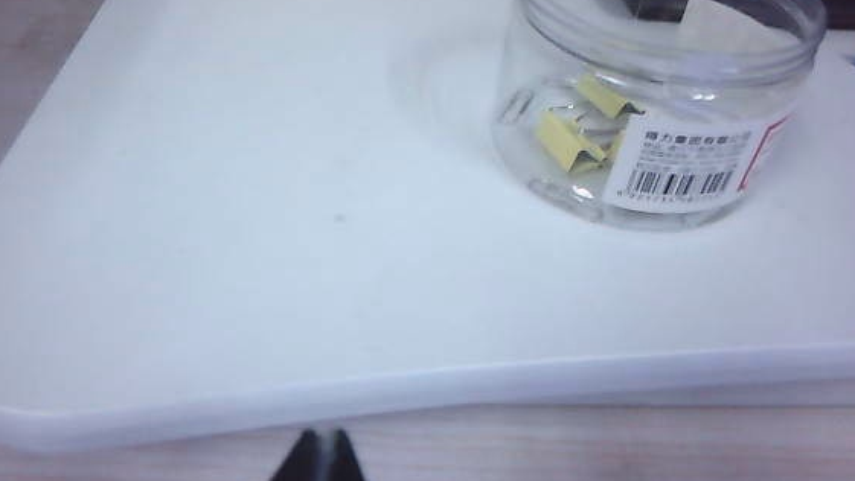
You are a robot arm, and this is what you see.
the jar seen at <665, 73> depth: 20.4 cm.
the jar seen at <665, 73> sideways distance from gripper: Right: 8.7 cm.
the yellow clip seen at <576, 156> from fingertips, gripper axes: Right: 6.9 cm, down: 2.8 cm, forward: 14.2 cm.
